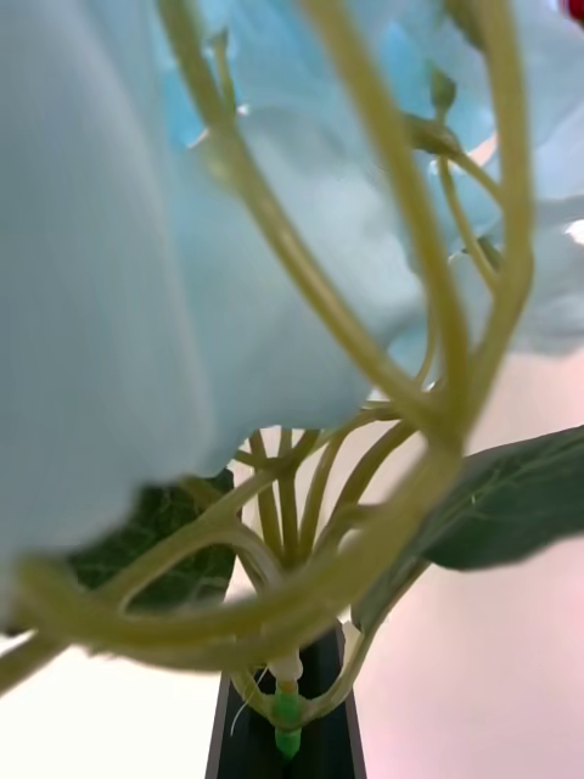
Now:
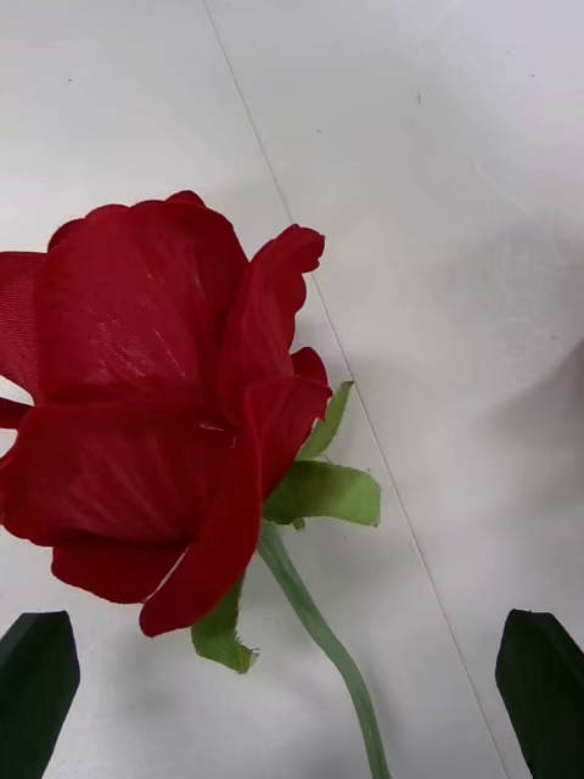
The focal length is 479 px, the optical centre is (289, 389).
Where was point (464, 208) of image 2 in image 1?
out of view
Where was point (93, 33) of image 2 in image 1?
out of view
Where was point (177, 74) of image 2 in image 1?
out of view
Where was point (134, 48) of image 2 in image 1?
out of view
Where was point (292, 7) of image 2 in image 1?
out of view
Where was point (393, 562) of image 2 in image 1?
out of view
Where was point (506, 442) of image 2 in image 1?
out of view
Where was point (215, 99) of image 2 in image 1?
out of view
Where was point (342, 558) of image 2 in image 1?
out of view
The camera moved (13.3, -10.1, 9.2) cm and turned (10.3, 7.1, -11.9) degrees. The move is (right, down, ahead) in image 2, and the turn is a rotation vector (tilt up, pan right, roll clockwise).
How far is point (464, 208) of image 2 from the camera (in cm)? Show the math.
In image 1: out of view, so can't triangulate
Depth by eye ≈ 17.1 cm
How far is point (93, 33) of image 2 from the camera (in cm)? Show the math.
In image 1: out of view, so can't triangulate
Depth by eye ≈ 17.1 cm
